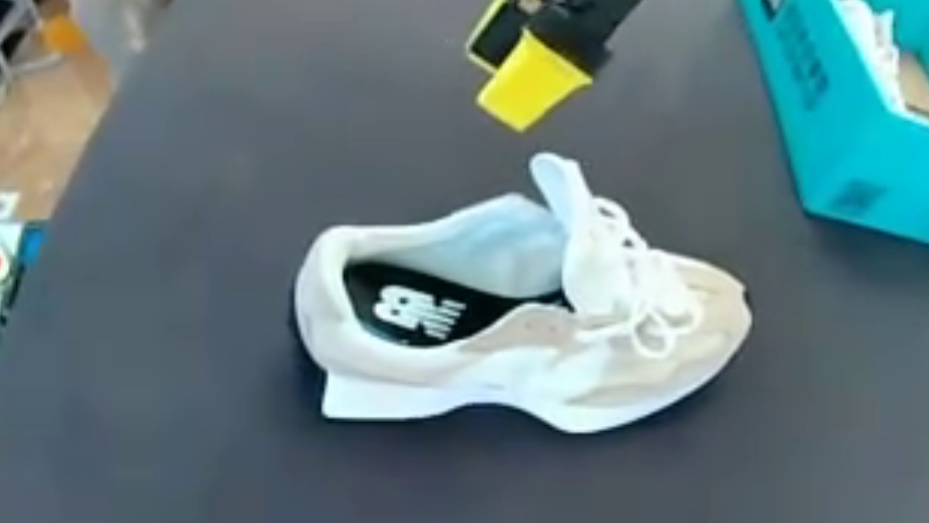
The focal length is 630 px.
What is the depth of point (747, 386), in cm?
43.0
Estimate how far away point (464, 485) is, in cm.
38.2
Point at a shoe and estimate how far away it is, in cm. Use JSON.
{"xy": [530, 308], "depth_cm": 31.4}
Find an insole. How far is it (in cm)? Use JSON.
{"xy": [425, 311], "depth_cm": 35.9}
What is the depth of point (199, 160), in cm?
46.2
